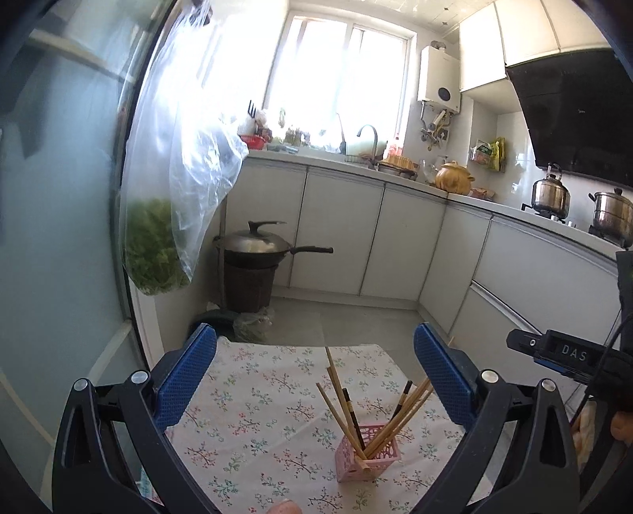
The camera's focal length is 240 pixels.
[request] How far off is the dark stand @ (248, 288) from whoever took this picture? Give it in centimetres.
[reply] 101.5 cm.
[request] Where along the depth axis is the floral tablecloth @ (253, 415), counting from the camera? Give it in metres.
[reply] 0.391 m.
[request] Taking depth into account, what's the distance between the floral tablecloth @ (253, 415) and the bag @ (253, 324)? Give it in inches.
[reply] 18.8 in.
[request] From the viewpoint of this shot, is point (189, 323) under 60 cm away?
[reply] Nope.
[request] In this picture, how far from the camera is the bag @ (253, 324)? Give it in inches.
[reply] 33.5 in.
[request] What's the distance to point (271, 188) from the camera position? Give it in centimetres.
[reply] 114.4 cm.
